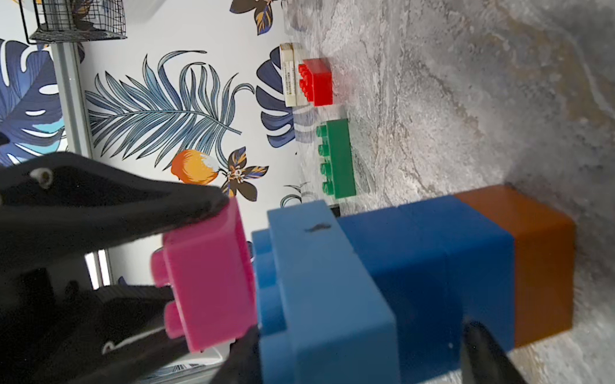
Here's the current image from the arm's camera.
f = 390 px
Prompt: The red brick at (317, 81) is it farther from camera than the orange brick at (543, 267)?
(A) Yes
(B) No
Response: A

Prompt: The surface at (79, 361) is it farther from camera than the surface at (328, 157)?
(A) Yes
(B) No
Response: B

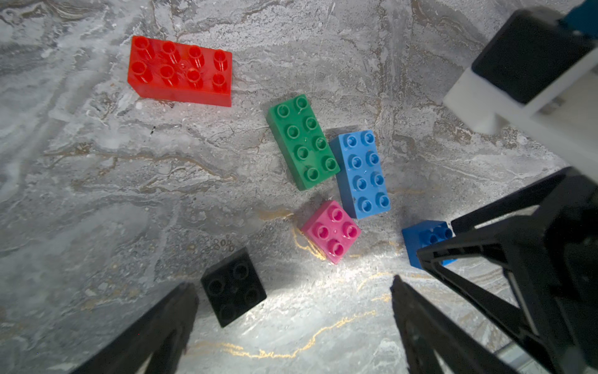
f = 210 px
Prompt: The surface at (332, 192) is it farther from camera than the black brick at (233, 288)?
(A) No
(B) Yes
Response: B

